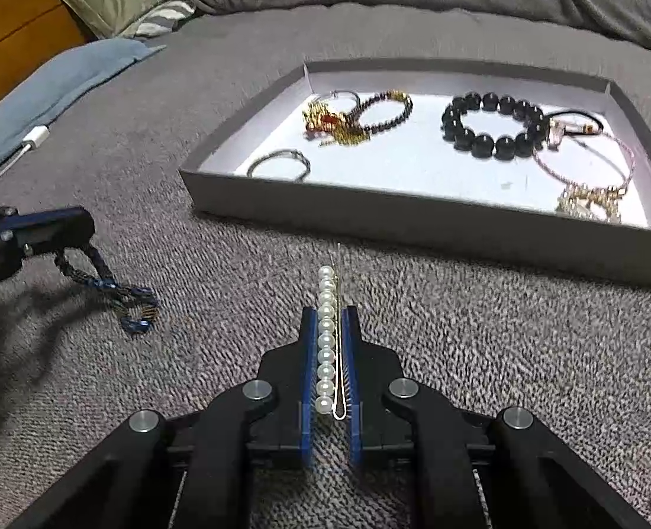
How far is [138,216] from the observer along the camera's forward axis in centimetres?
24.5

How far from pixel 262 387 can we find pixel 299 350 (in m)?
0.020

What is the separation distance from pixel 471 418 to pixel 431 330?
0.244 feet

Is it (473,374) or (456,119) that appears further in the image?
(456,119)

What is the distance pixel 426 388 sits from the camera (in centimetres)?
8.0

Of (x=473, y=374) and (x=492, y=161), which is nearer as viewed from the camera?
(x=473, y=374)

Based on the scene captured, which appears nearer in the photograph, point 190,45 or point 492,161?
point 492,161

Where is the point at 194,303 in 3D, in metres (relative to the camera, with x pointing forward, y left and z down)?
(0.182, 0.068, 0.021)

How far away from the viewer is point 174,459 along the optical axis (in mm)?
64

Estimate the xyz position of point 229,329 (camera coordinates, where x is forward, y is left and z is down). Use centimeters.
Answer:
(16.7, 4.5, 3.1)

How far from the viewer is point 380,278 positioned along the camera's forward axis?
0.560 feet

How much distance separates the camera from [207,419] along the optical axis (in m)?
0.070

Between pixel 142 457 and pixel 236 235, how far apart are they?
16.6 centimetres

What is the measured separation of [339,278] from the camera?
0.176m

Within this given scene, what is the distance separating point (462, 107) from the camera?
0.253 metres

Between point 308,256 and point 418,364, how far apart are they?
82mm

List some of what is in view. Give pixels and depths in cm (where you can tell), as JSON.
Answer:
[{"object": "grey tray", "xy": [424, 231], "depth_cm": 16.5}, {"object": "black bead bracelet", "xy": [493, 124]}, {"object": "pearl hair pin", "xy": [326, 334], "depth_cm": 12.0}, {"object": "grey bedspread", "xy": [537, 376], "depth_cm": 12.1}]

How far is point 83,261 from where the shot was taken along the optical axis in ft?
0.710
